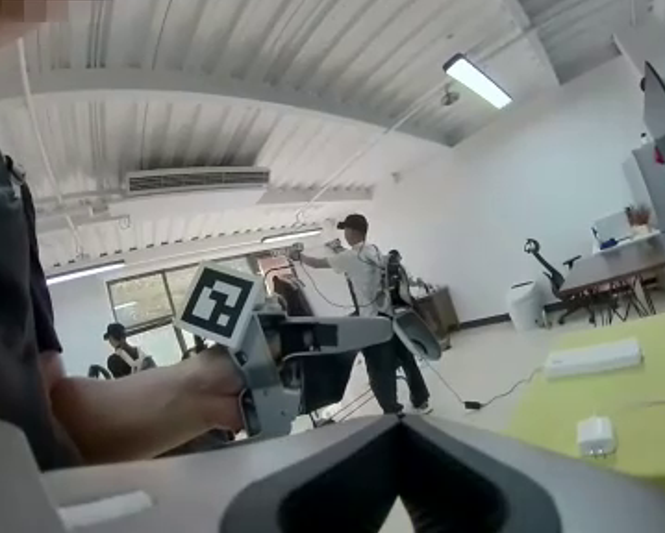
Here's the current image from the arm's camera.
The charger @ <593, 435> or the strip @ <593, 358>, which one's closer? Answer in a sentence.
The charger is nearer.
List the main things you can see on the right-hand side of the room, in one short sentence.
On the right there are a yellow-green tabletop with a white power strip and a white plug-like block on it, a white bin, a black chair and a brown desk.
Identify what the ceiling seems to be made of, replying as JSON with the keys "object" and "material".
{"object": "ceiling", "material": "corrugated metal"}
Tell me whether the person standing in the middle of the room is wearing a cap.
Yes, a dark cap.
